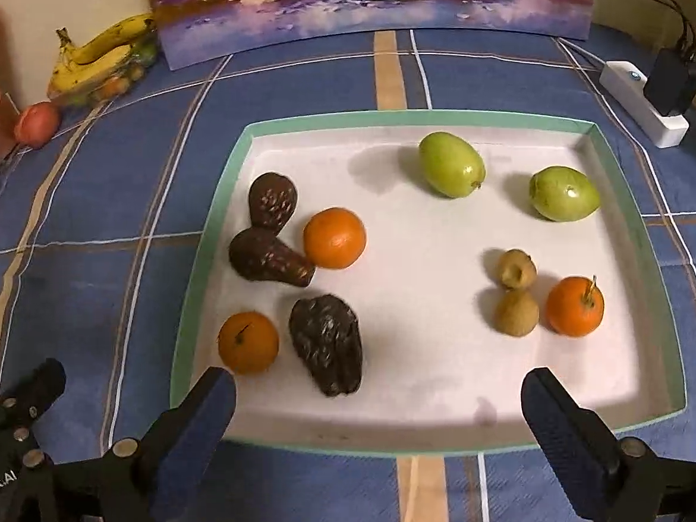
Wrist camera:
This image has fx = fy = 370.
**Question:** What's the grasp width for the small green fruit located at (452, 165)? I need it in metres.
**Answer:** 0.049 m.

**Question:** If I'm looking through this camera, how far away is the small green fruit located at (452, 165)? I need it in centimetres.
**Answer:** 22.4 cm.

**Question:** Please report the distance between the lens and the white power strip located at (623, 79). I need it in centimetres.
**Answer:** 28.4 cm.

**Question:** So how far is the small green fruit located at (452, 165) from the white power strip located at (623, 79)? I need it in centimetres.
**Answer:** 26.2 cm.

